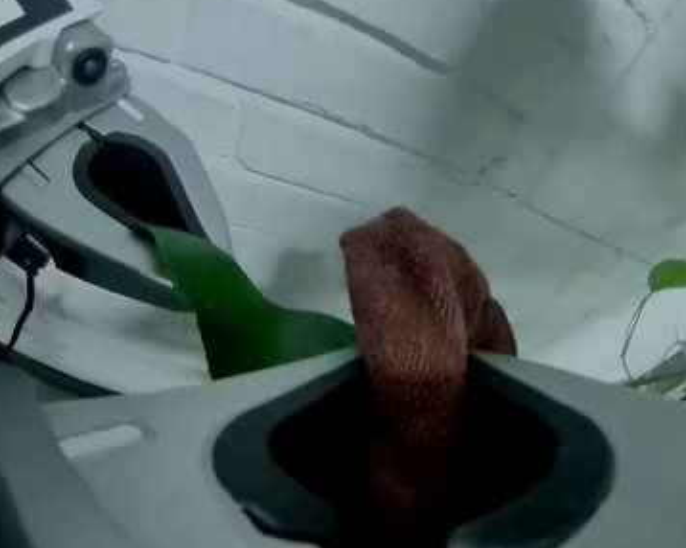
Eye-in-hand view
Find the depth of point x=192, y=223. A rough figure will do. 0.14 meters
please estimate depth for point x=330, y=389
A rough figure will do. 0.08 meters
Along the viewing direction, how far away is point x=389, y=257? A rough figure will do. 0.10 meters
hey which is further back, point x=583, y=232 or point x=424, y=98 point x=583, y=232
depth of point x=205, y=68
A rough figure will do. 0.16 meters
